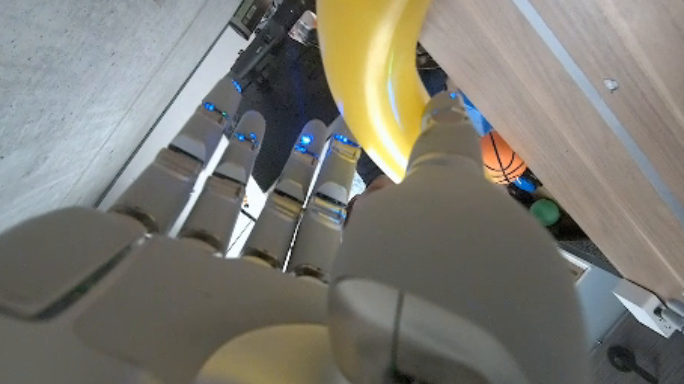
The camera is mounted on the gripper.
In this image, the depth of the point at (525, 139) is roughly 67 centimeters.
In this image, the depth of the point at (140, 122) is roughly 171 centimeters.
In this image, the depth of the point at (11, 11) is roughly 46 centimeters.
